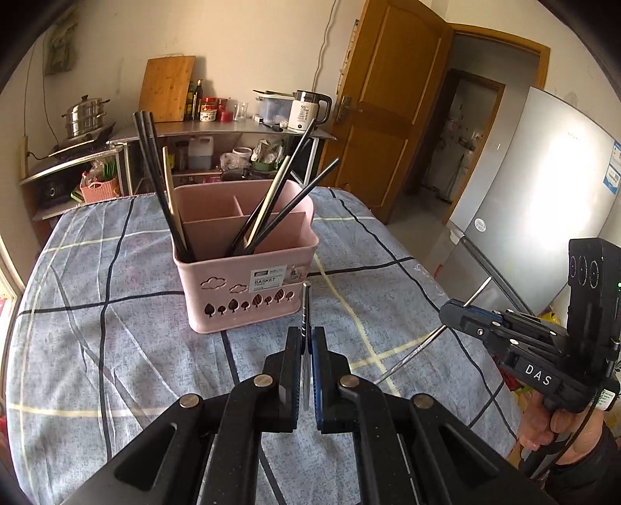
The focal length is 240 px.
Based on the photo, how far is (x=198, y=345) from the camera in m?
0.241

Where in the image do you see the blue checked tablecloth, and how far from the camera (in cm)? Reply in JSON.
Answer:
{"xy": [117, 330], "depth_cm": 21.7}

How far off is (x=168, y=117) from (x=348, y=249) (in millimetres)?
1381

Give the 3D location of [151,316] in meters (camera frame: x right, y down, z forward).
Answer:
(-0.195, 0.055, 0.249)

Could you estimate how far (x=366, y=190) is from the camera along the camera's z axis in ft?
5.543

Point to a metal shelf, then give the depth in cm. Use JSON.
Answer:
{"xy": [233, 128], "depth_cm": 100.9}

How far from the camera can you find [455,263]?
0.906m

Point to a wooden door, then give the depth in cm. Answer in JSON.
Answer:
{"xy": [388, 117], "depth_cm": 127.7}

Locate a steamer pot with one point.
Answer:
(85, 117)

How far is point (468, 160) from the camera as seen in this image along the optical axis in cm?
290.8

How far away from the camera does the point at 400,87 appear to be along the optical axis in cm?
112.5

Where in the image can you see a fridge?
(543, 194)

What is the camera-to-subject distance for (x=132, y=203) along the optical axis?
15.65 inches

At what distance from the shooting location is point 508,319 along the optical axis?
0.142 meters

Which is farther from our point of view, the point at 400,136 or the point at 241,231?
the point at 400,136

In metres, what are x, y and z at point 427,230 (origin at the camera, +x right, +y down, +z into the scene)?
(1.281, -0.447, 2.312)

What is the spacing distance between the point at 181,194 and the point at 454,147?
12.864 ft

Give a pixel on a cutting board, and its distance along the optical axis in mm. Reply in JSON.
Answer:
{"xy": [167, 89], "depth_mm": 889}

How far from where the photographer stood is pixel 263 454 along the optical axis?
17.5 centimetres

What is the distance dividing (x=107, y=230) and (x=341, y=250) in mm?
453

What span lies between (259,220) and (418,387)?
273 millimetres

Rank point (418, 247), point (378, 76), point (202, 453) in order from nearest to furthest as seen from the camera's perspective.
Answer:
point (202, 453) < point (378, 76) < point (418, 247)

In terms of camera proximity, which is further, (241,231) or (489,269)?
(489,269)
